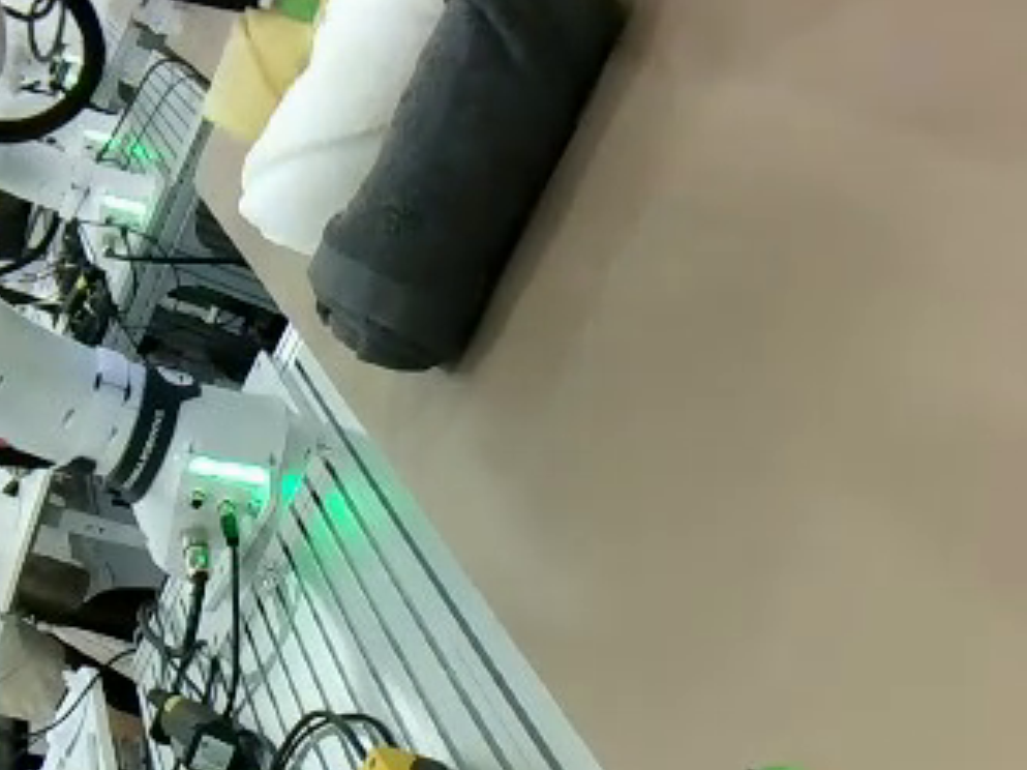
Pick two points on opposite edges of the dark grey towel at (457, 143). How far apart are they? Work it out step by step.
Actual span ≈ 7.2 cm
Opposite edges: (396, 114), (541, 185)
Span in the image = √((541 − 396)² + (185 − 114)²) = 161 px
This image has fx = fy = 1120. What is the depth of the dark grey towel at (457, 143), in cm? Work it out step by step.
Distance from the camera = focal length × actual span / span in the image = 1120 × 7.2 / 161 = 50.1 cm
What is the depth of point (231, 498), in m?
1.01
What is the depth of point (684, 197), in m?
0.42
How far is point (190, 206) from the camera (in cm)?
203.9
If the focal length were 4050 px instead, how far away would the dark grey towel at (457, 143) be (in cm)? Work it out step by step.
Distance from the camera = focal length × actual span / span in the image = 4050 × 7.2 / 161 = 181.1 cm
